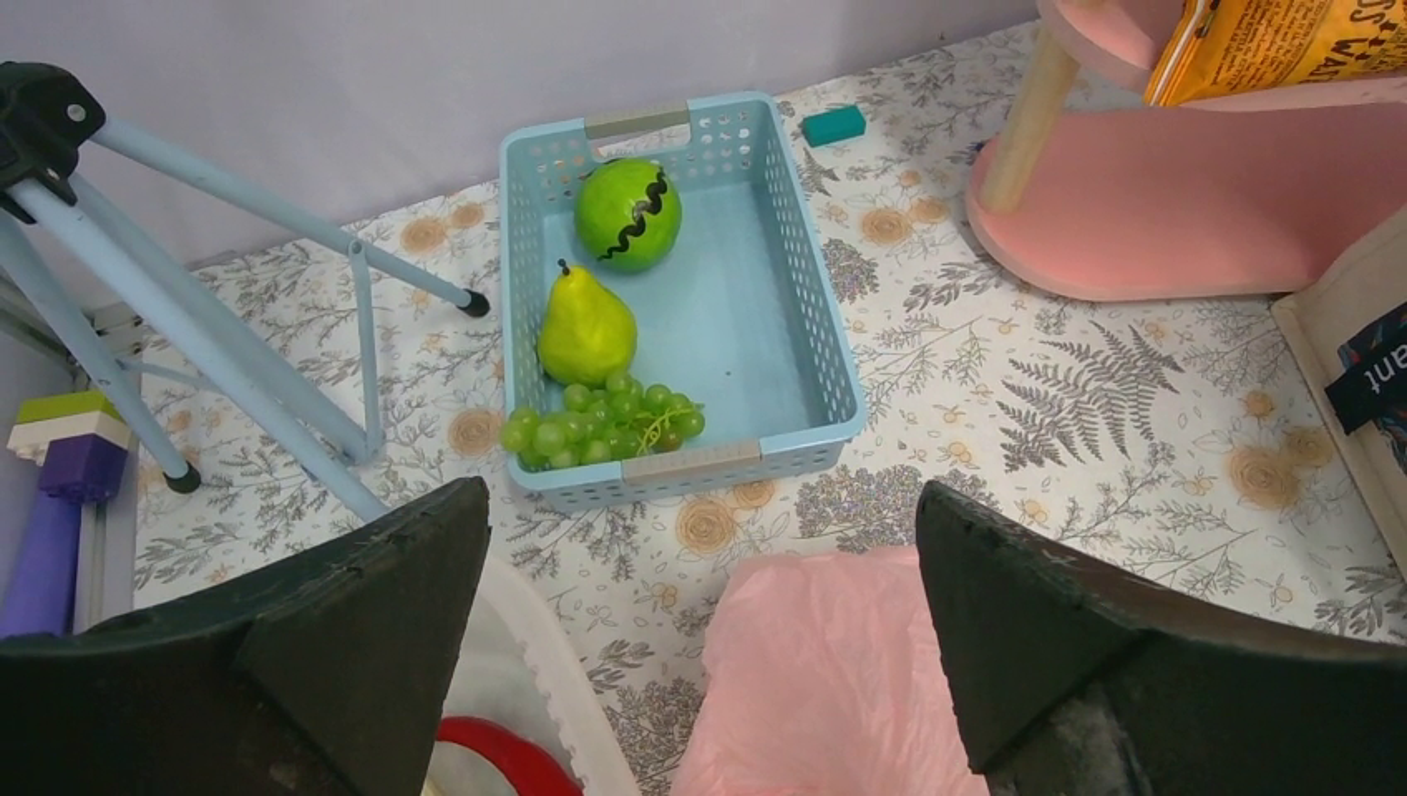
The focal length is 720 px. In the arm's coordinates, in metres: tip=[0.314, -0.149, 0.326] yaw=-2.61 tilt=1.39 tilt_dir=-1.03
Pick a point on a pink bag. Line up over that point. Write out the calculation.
Pink bag: pixel (833, 645)
Where the gripper would land: (723, 646)
Gap right in the image ~ 0.043 m
Gap up in the image ~ -0.001 m
Image right, in the arm's axes = (cos(yaw), sin(yaw)) = (cos(-2.61), sin(-2.61)) = (-0.862, -0.507)
Image up, in the arm's axes = (-sin(yaw), cos(yaw)) = (0.507, -0.862)
Move = gap right * image right + gap up * image up = 0.043 * (-0.862, -0.507) + (-0.001) * (0.507, -0.862) = (-0.038, -0.021) m
Target = tip + move = (0.314, -0.149) + (-0.038, -0.021) = (0.276, -0.170) m
Distance to move = sqrt((-0.038)**2 + (-0.021)**2) = 0.043 m
Lined up before the move (within 0.02 m)? 0.043 >= 0.02, so no
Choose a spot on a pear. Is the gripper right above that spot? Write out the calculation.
Pear: pixel (588, 322)
Where the gripper would land: (723, 646)
Gap right in the image ~ -0.089 m
Gap up in the image ~ 0.221 m
Image right, in the arm's axes = (cos(yaw), sin(yaw)) = (cos(-2.61), sin(-2.61)) = (-0.862, -0.507)
Image up, in the arm's axes = (-sin(yaw), cos(yaw)) = (0.507, -0.862)
Move = gap right * image right + gap up * image up = -0.089 * (-0.862, -0.507) + 0.221 * (0.507, -0.862) = (0.189, -0.145) m
Target = tip + move = (0.314, -0.149) + (0.189, -0.145) = (0.503, -0.294) m
Distance to move = sqrt(0.189**2 + (-0.145)**2) = 0.238 m
Lined up (within 0.02 m)? 0.238 >= 0.02, so no
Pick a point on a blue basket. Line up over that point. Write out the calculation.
Blue basket: pixel (745, 347)
Where the gripper would land: (723, 646)
Gap right in the image ~ 0.013 m
Gap up in the image ~ 0.243 m
Image right, in the arm's axes = (cos(yaw), sin(yaw)) = (cos(-2.61), sin(-2.61)) = (-0.862, -0.507)
Image up, in the arm's axes = (-sin(yaw), cos(yaw)) = (0.507, -0.862)
Move = gap right * image right + gap up * image up = 0.013 * (-0.862, -0.507) + 0.243 * (0.507, -0.862) = (0.112, -0.216) m
Target = tip + move = (0.314, -0.149) + (0.112, -0.216) = (0.426, -0.365) m
Distance to move = sqrt(0.112**2 + (-0.216)**2) = 0.243 m
Lined up before the move (within 0.02 m)? 0.243 >= 0.02, so no
